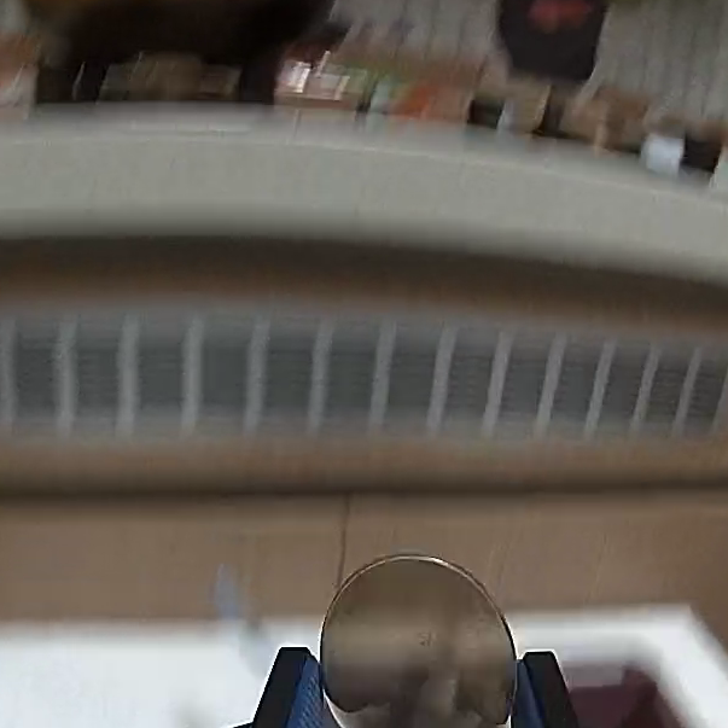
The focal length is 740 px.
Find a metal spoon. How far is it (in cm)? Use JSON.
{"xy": [419, 656], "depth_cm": 12.0}
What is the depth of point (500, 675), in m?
0.12
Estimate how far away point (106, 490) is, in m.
0.44
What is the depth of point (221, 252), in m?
0.39
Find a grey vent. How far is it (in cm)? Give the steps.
Location: (225, 367)
Endpoints: (313, 315), (314, 432)
Size in the image = √((314 − 313)² + (432 − 315)²) = 117 px
Physical size ≈ 7.1 cm
Distance from the camera = focal length × physical size / size in the image = 740 × 7.1 / 117 = 44.9 cm
